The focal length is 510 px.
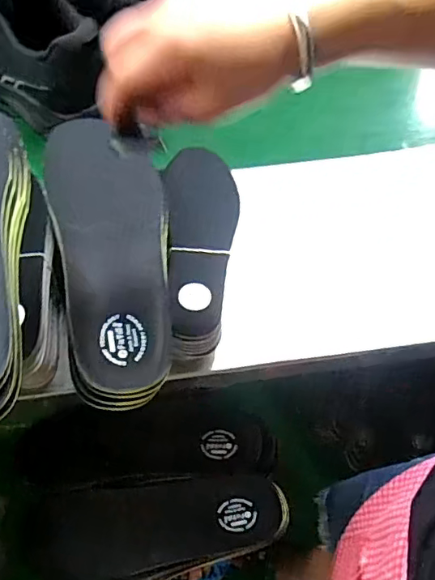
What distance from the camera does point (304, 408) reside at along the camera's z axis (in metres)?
1.085

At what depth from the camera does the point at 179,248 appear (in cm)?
47.8

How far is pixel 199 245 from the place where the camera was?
18.97 inches

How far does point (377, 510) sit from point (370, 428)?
0.606 metres

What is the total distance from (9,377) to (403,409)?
0.936m

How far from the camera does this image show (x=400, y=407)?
107.7 cm

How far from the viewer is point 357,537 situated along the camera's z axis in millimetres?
511

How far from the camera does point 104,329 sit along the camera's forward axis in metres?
0.386

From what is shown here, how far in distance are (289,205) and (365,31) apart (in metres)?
0.334

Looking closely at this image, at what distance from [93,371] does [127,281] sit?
0.094m

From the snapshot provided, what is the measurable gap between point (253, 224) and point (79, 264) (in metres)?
0.272

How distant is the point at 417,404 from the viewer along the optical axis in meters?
1.071

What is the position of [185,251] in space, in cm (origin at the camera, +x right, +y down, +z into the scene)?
(-3.3, -3.0, 47.8)

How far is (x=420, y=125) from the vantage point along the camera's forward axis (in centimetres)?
70.5

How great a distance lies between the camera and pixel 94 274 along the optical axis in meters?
0.420

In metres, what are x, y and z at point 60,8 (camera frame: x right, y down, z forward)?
(-0.176, -0.297, 0.589)

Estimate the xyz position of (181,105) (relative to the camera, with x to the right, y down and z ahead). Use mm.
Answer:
(-24, -99, 307)
